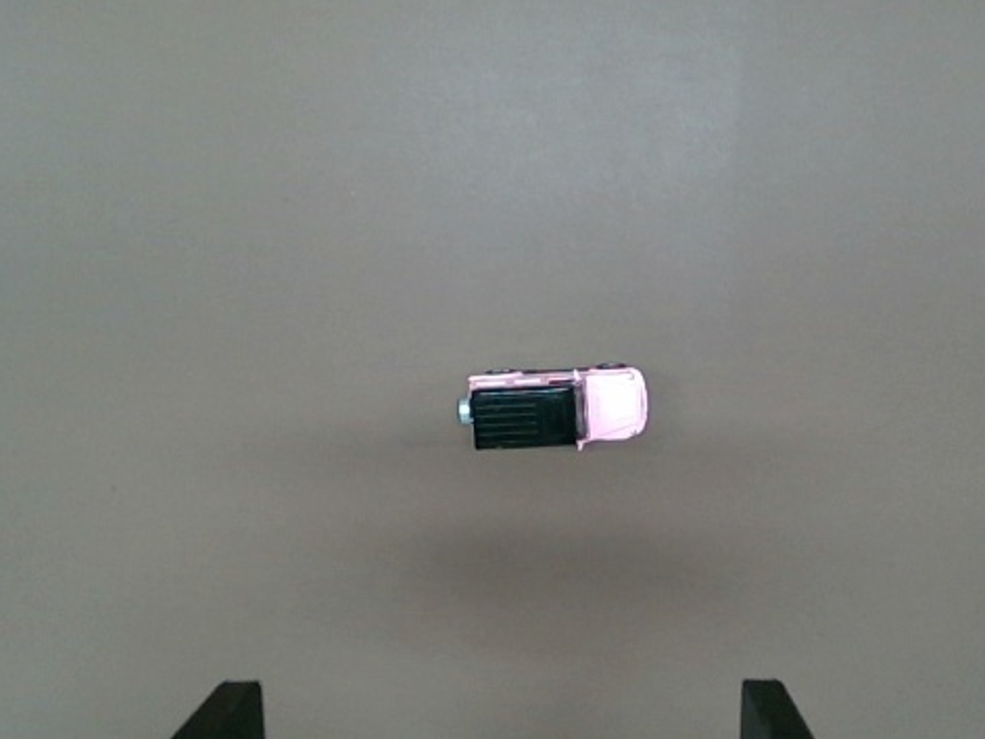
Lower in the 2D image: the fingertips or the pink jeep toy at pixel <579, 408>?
the fingertips
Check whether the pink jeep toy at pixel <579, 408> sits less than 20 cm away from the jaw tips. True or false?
false
